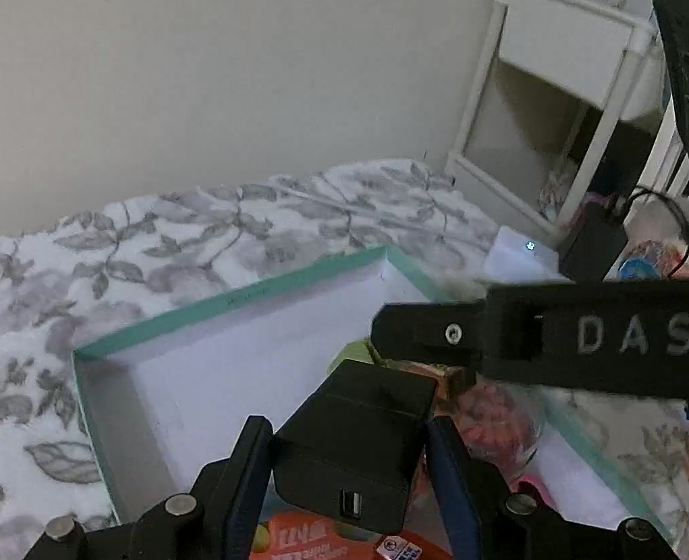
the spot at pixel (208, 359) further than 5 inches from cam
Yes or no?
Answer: Yes.
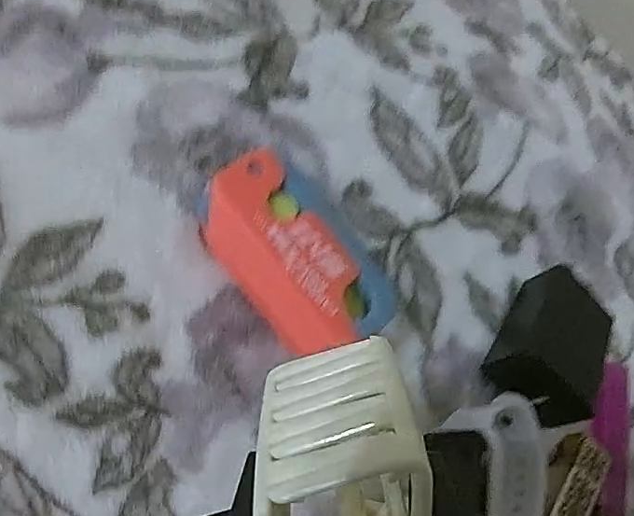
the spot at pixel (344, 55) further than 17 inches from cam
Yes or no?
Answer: No.
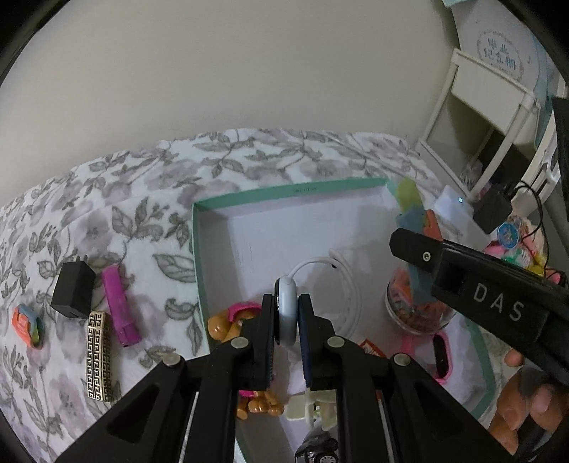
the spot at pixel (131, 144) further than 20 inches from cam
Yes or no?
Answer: No.
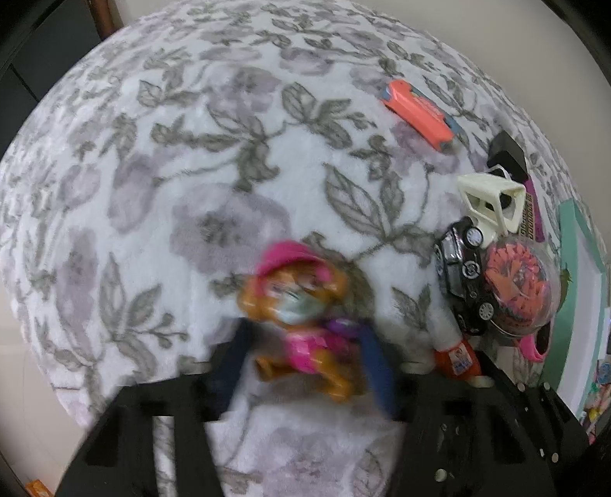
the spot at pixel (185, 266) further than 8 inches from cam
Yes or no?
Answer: No.
